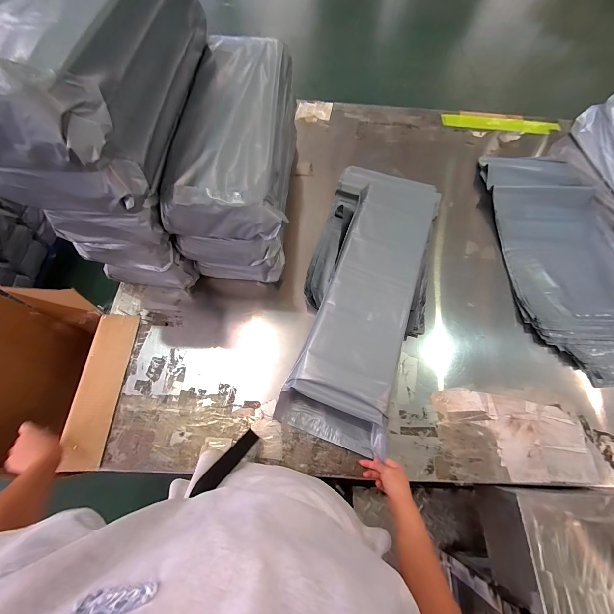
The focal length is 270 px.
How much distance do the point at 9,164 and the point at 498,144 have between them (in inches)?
60.54

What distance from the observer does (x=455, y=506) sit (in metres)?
0.876

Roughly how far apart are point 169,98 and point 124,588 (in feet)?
2.501

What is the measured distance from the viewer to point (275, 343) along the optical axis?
0.756 meters

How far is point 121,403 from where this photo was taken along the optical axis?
66.5 centimetres

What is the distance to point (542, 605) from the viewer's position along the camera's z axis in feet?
1.670

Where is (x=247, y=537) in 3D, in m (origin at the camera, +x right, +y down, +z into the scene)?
(-0.053, 0.207, 0.246)

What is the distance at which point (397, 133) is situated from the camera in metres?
1.139

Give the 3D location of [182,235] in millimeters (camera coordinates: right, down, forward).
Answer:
(-278, -161, 612)

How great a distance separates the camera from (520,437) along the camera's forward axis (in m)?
0.682

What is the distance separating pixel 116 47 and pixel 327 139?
860mm

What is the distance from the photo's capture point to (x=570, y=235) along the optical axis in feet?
3.025

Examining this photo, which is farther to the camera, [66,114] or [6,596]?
[66,114]

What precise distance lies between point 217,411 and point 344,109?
51.16 inches

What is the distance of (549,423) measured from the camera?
2.283 ft

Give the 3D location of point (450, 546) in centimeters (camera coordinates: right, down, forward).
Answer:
(42.7, 71.5, 81.3)

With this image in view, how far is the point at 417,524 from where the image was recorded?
46.1 cm

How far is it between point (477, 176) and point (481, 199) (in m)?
0.124

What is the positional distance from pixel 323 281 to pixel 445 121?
3.229 ft

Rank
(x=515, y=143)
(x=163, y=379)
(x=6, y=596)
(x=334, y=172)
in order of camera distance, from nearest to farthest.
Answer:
(x=6, y=596), (x=163, y=379), (x=334, y=172), (x=515, y=143)

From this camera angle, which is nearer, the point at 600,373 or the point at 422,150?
the point at 600,373

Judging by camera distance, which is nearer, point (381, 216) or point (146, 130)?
point (146, 130)

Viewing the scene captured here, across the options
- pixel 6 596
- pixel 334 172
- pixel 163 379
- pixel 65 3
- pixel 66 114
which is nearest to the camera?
pixel 6 596
